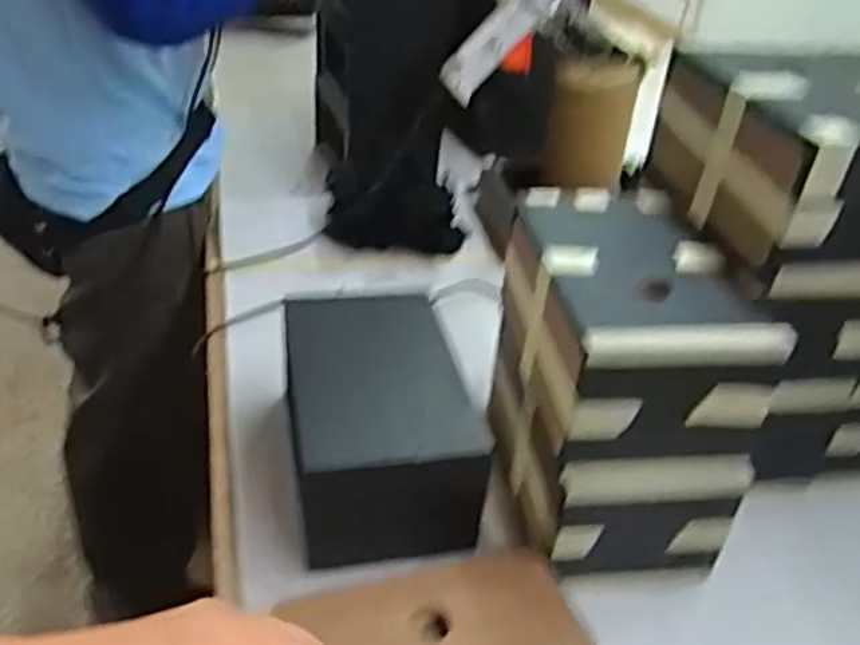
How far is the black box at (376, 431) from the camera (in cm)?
64.5
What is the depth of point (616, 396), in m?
0.55
